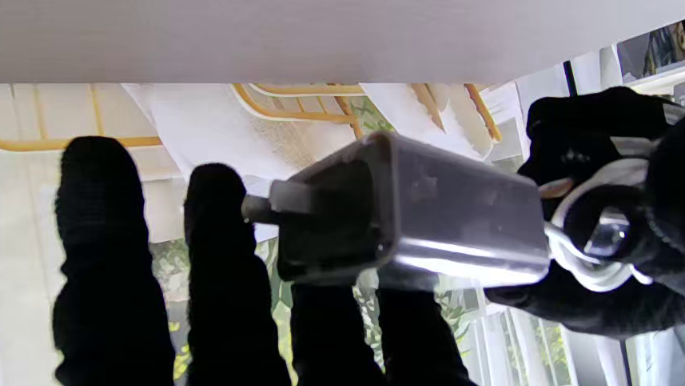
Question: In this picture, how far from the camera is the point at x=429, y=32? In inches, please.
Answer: Approximately 20.1 in

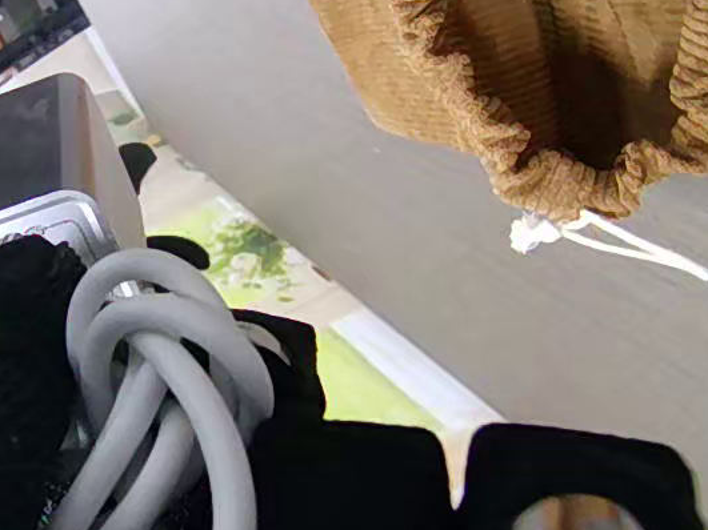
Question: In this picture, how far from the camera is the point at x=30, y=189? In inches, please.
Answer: Approximately 4.4 in

